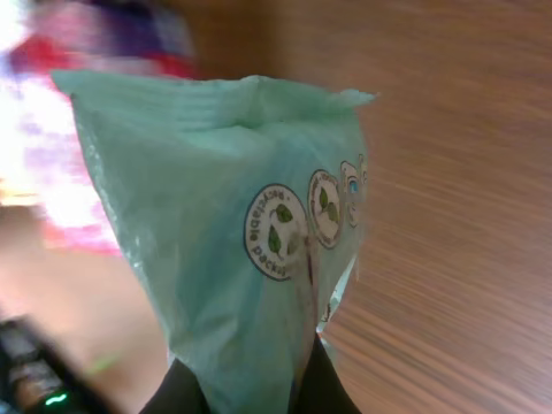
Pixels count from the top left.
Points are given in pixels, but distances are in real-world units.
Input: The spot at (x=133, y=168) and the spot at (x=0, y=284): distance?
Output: Between the spot at (x=133, y=168) and the spot at (x=0, y=284), the distance is 72.4 cm.
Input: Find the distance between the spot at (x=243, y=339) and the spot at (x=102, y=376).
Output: Measured in 3D, the distance from the spot at (x=243, y=339) to the spot at (x=102, y=376) is 49.2 cm.
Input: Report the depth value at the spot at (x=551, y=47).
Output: The spot at (x=551, y=47) has a depth from the camera of 11.9 cm.
